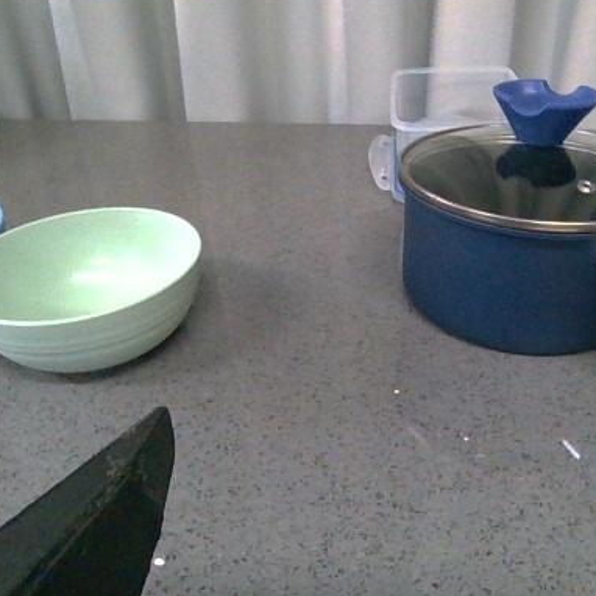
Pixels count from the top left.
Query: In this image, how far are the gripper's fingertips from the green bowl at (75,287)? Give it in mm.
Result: 366 millimetres.
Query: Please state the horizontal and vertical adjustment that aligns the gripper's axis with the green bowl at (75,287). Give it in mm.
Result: Left: 200 millimetres, down: 136 millimetres.
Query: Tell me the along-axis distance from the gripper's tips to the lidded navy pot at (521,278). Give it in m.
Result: 0.220 metres.
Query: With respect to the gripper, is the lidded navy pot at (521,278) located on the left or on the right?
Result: Right.
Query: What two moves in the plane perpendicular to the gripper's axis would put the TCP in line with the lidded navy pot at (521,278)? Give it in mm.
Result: Right: 76 millimetres, down: 97 millimetres.
